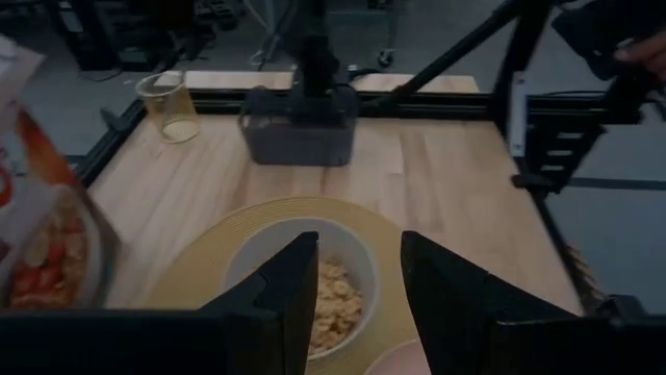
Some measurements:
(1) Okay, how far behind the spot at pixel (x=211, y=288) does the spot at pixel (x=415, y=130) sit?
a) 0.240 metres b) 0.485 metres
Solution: a
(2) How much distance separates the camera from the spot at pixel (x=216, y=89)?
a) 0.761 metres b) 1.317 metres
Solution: a
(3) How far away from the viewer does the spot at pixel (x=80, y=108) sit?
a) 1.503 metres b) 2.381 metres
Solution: b
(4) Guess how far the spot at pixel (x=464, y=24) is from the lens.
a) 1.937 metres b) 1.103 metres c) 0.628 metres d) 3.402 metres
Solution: d
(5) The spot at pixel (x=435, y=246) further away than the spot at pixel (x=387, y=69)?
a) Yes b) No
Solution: b
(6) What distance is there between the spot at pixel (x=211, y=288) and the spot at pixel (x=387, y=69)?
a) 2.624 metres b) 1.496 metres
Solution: a
